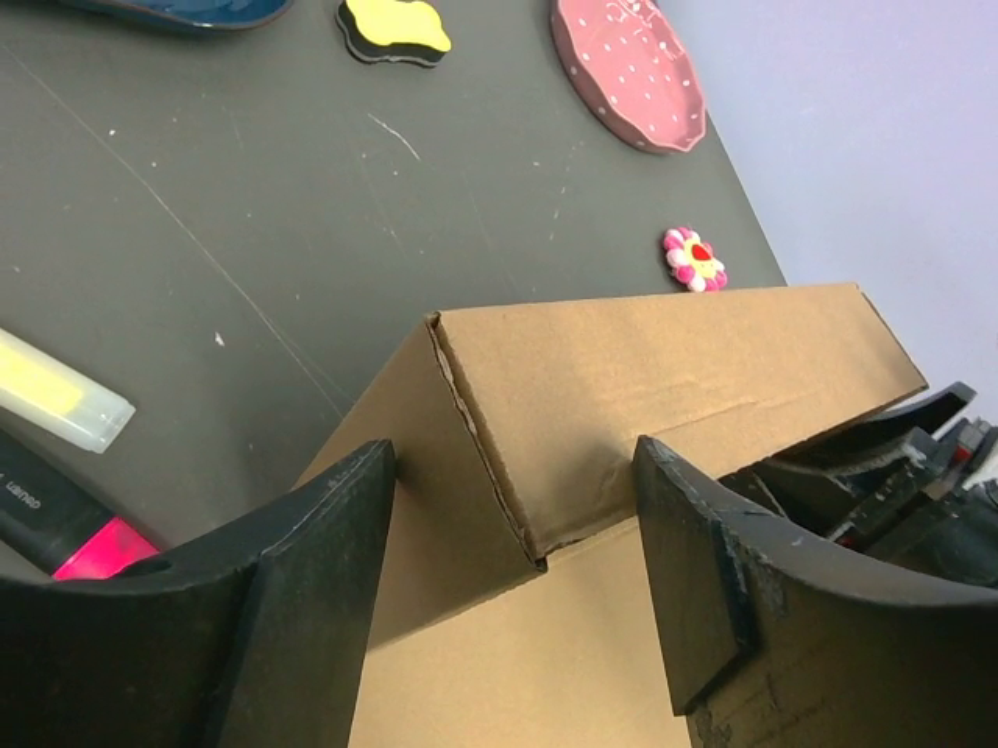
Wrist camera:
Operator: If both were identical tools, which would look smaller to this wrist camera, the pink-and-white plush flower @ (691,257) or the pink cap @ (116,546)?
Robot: the pink-and-white plush flower
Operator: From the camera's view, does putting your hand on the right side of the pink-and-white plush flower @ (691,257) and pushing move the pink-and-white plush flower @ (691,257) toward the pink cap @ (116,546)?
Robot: yes
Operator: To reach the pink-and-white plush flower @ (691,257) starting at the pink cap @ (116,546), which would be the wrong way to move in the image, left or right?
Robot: left
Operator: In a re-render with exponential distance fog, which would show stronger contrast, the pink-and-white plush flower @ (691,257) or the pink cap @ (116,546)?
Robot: the pink cap
